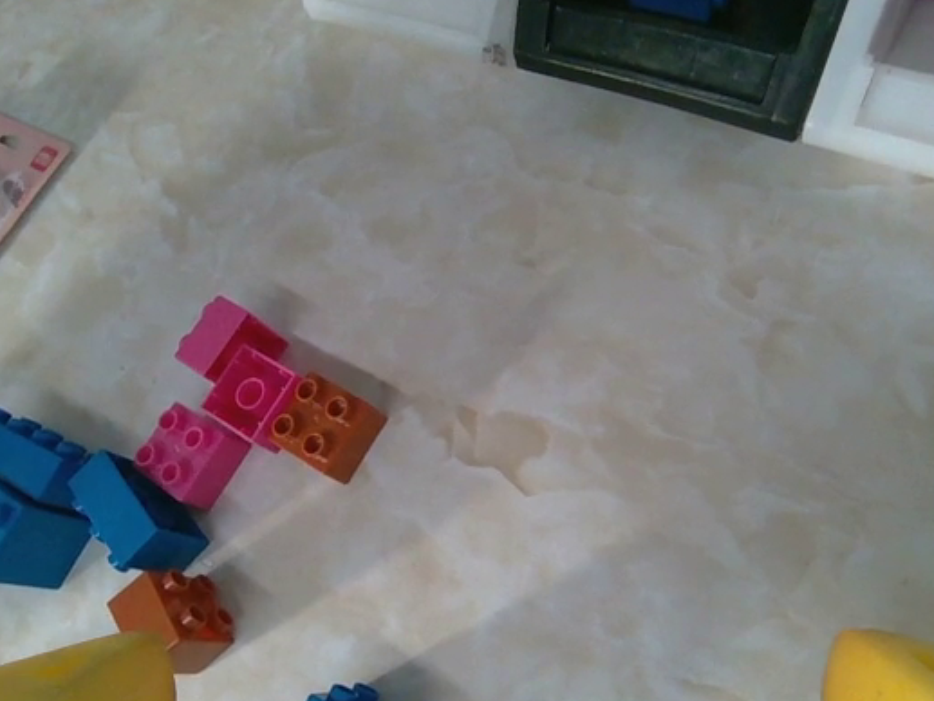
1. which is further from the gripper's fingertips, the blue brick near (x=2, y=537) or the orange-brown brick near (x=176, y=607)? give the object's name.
blue brick
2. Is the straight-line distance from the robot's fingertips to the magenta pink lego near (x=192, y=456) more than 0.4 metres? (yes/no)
No.
